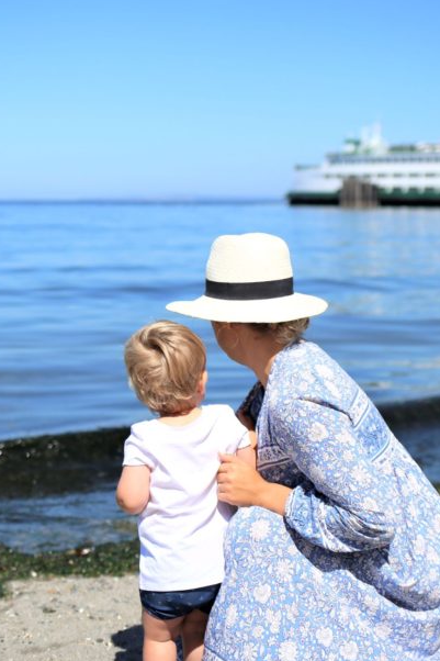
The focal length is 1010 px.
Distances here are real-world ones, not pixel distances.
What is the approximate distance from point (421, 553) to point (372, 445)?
0.35 metres

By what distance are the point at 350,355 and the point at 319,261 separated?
17.0 meters

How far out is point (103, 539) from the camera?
5730 millimetres

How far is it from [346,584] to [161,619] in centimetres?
68

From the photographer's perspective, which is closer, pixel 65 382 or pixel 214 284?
pixel 214 284

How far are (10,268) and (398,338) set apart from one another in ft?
41.3

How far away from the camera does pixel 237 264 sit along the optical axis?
121 inches

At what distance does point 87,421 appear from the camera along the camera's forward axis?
345 inches

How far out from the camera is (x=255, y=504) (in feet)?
9.95

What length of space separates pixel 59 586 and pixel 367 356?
834 cm

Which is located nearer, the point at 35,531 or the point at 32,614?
the point at 32,614

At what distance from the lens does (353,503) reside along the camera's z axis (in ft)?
9.05

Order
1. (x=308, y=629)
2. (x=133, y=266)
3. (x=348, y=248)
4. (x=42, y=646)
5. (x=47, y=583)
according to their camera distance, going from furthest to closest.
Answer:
(x=348, y=248) → (x=133, y=266) → (x=47, y=583) → (x=42, y=646) → (x=308, y=629)

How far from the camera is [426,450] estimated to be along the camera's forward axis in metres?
8.21

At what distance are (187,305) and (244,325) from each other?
0.76ft

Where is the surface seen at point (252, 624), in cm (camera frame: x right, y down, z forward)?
(10, 86, 298)

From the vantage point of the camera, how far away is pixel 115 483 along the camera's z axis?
715cm

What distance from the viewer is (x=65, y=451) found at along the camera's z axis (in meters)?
7.79

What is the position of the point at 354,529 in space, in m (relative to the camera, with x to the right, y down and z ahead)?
(0.37, 0.55, 2.77)

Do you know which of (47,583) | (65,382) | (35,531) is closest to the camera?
(47,583)

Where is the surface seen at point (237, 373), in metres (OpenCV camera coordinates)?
(0.19, 0.47, 10.88)

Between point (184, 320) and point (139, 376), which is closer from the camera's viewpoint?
point (139, 376)

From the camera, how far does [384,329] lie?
590 inches
